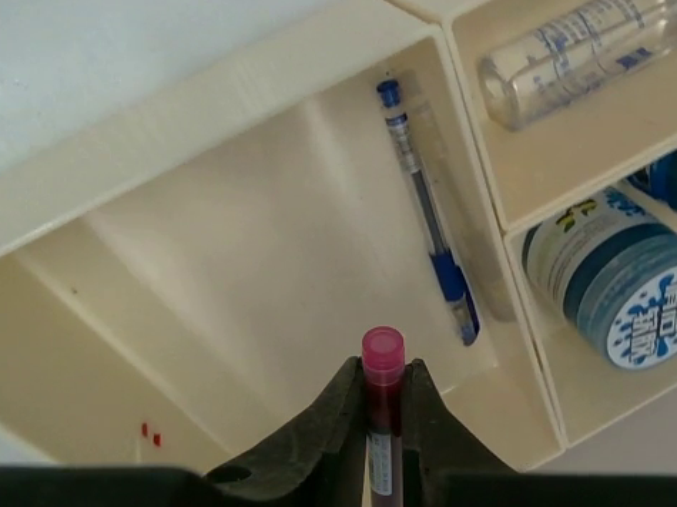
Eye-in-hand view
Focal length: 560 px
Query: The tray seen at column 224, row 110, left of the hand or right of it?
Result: left
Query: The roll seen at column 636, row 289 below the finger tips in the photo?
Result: no
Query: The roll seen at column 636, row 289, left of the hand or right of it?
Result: right
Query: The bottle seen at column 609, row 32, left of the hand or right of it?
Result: right
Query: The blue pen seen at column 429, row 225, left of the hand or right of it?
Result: right
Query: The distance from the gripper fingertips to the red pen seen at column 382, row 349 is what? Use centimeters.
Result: 2.3
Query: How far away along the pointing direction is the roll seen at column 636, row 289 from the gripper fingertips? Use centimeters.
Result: 6.9
